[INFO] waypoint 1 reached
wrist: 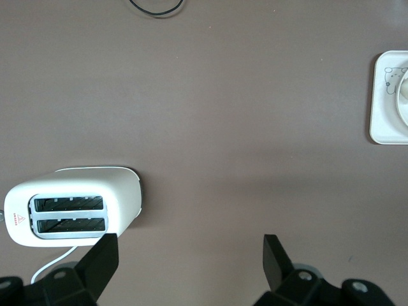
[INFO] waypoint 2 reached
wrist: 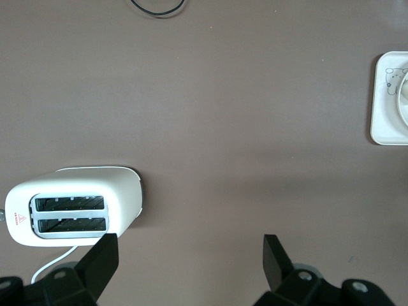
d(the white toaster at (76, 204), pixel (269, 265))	45.0 cm
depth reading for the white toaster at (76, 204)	48.0 cm
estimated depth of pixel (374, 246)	63.4 cm
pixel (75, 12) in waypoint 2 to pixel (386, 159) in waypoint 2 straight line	83.2 cm
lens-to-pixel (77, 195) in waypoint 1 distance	44.7 cm
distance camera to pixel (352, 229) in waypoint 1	62.8 cm
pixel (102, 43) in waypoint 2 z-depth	57.7 cm
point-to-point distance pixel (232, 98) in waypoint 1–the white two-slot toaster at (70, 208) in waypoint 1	42.0 cm
